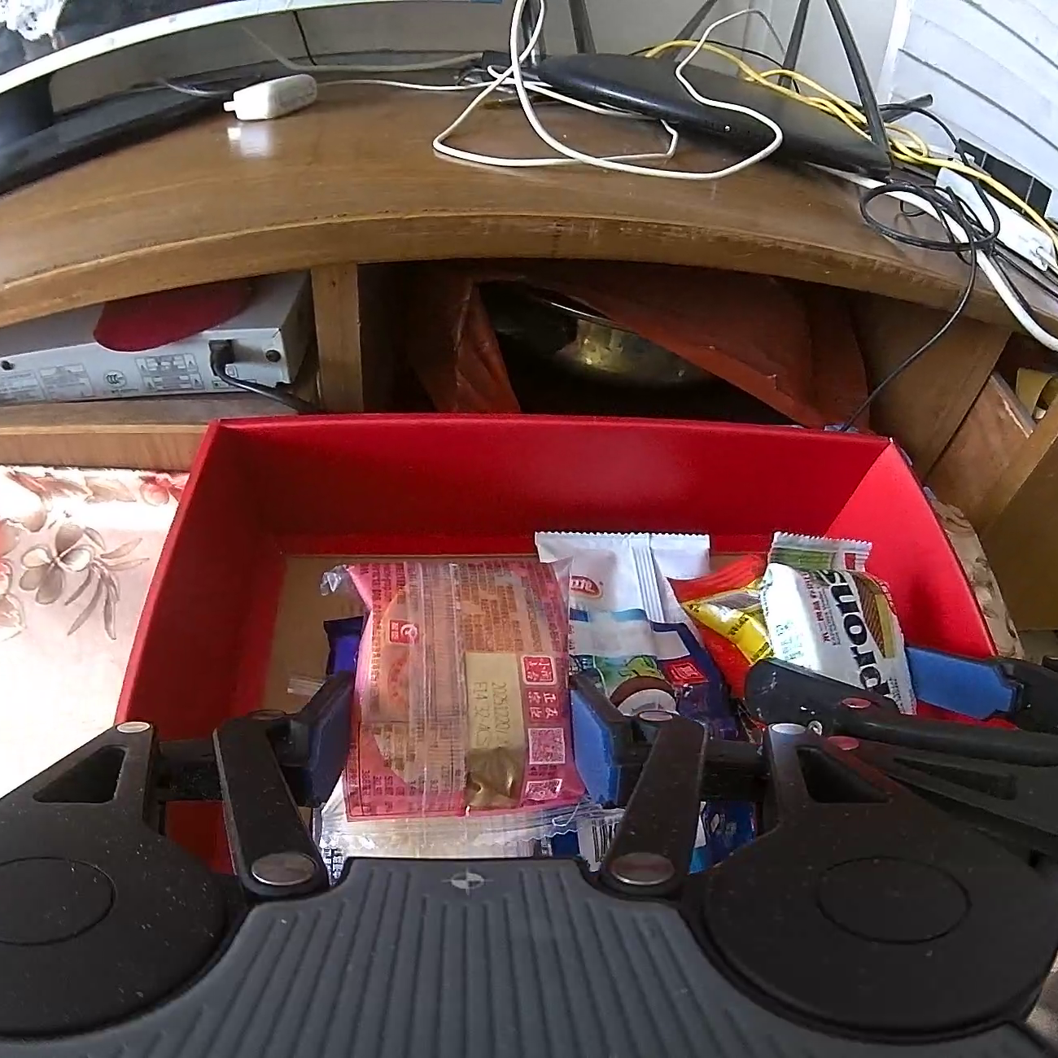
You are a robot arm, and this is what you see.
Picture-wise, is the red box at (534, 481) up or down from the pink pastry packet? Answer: up
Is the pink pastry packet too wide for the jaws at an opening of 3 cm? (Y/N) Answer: Y
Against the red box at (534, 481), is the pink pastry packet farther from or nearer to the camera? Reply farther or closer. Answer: closer
